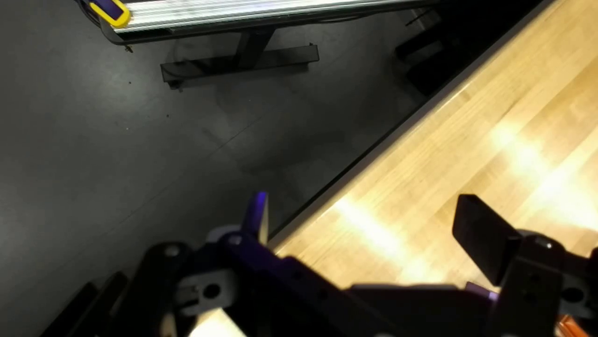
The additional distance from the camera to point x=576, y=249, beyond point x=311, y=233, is 10 cm.
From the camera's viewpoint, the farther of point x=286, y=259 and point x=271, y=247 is point x=271, y=247.
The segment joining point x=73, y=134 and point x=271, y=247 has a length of 113 cm.
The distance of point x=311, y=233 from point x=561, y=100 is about 40 cm.
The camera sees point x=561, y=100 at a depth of 48 cm.
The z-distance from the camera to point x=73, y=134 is 119 cm.
